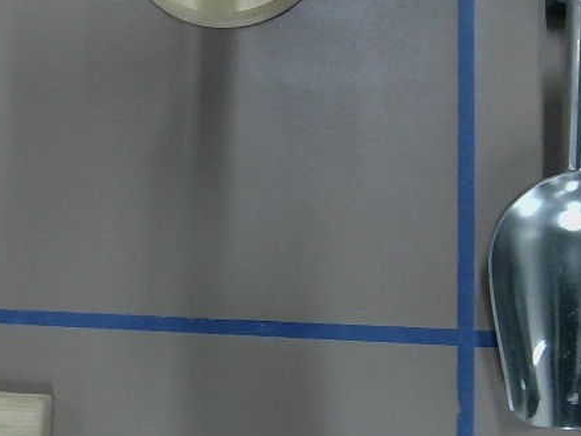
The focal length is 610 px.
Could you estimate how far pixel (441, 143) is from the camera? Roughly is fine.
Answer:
0.39m.
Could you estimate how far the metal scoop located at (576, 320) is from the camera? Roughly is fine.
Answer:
0.34m.
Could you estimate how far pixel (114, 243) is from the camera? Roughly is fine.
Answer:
0.40m.
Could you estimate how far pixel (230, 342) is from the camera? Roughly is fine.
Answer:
0.38m.
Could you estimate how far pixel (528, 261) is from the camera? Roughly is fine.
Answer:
0.34m.
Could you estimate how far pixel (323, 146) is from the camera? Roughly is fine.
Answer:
0.40m.
